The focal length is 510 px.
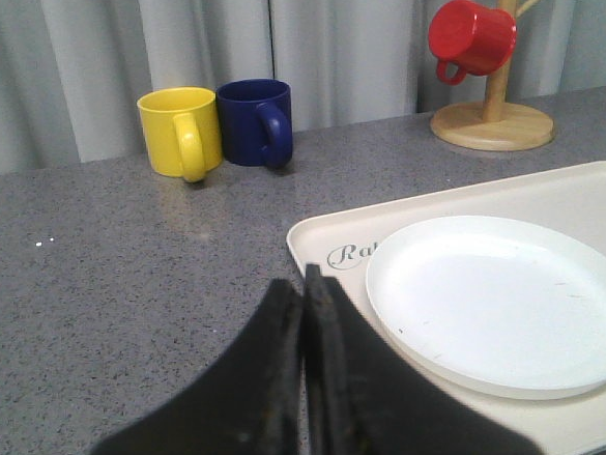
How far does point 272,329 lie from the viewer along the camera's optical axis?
91 millimetres

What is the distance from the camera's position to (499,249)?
1.401 ft

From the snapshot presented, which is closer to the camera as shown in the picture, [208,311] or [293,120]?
[208,311]

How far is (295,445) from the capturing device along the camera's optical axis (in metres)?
0.080

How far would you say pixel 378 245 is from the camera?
44.8 centimetres

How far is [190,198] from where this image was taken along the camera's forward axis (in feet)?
1.771

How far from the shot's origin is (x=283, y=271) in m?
0.426

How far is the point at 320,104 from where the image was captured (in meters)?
0.688

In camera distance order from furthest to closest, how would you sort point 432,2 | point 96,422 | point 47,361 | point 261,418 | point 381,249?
point 432,2
point 381,249
point 47,361
point 96,422
point 261,418

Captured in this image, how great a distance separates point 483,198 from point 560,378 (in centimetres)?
22.2

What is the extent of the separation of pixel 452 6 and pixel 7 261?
1.662 feet

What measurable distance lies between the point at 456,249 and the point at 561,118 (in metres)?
0.358

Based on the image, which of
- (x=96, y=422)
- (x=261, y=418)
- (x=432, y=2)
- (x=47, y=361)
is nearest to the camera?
(x=261, y=418)

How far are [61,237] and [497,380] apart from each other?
396 mm

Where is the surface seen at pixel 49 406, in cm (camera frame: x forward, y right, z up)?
(32.3, -15.7, -11.0)

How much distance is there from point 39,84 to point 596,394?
0.639 metres

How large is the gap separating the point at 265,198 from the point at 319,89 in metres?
0.222

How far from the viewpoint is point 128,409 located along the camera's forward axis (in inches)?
12.52

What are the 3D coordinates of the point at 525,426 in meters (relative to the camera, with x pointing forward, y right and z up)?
(0.295, 0.125, -0.111)

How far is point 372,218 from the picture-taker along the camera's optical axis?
0.483m

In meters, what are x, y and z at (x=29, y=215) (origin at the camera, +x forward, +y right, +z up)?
(0.528, -0.282, 0.013)

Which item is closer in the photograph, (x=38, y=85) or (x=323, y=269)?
(x=323, y=269)

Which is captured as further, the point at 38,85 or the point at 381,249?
the point at 38,85
